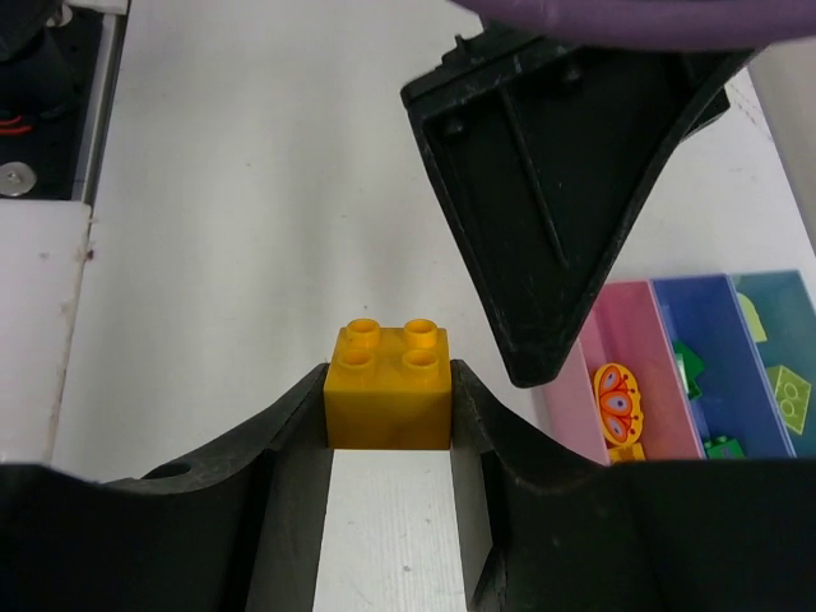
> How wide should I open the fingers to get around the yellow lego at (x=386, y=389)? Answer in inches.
1.2 inches, roughly.
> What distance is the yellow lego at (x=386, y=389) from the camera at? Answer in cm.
Somewhere near 12.3 centimetres.
